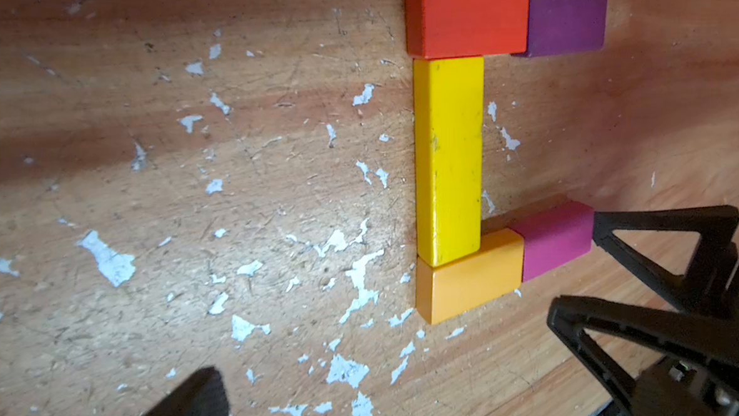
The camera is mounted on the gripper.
What distance separates the yellow bar located at (446, 157) from the camera, in centimetres? Number only.
Answer: 18.9
Is the tool tip left of the red block located at (467, 17)? Return a boolean.
Answer: true
Lateral offset direction of the orange block located at (471, 284) relative to the TCP: left or right?
Answer: right
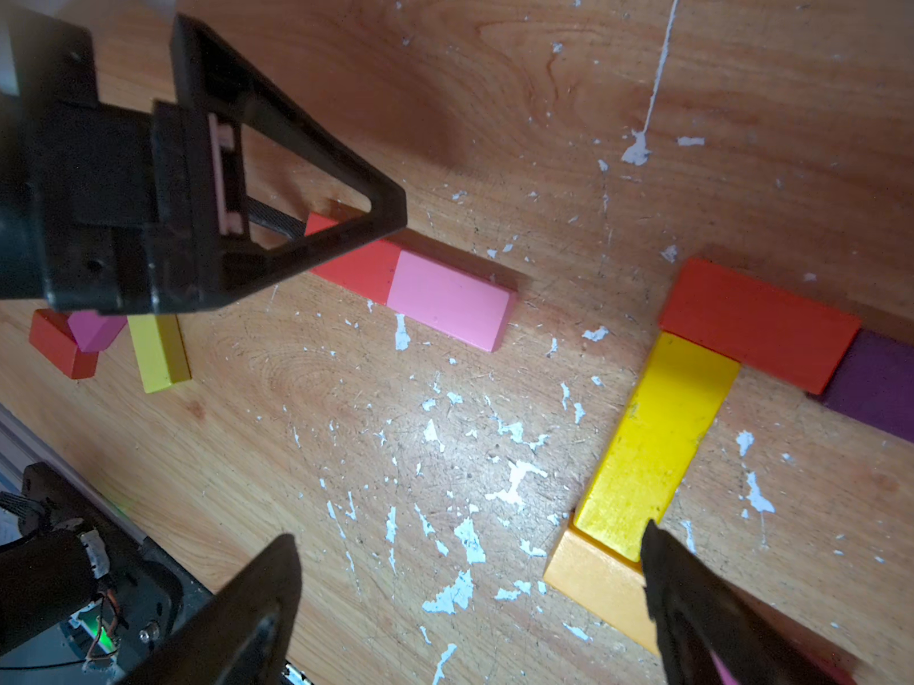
What distance separates the yellow bar located at (658, 439) from the camera, in centimetres? Number only.
Answer: 15.9
Is the tool tip left of the yellow bar located at (658, 439)? Return a boolean.
Answer: true
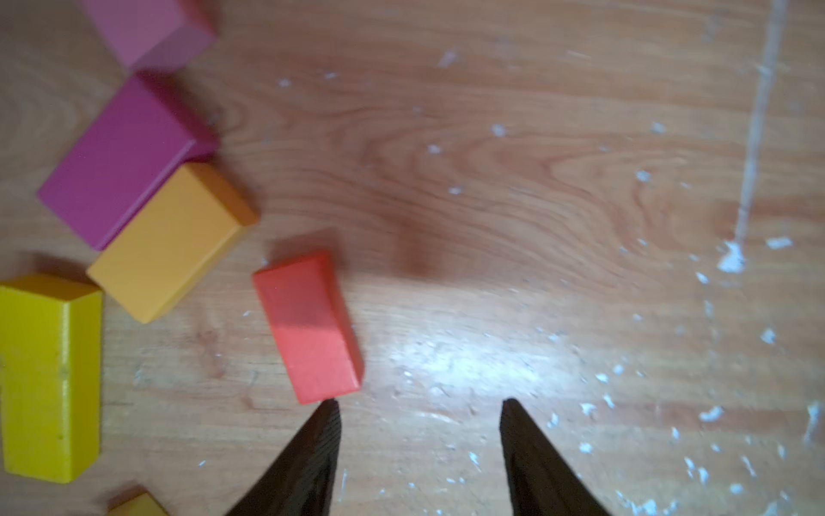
What distance separates the red block located at (307, 326) from the camera, in centimetres? Number only.
Answer: 11.9
Is the tool tip left of the red block located at (307, 326)? Return a boolean.
Answer: false
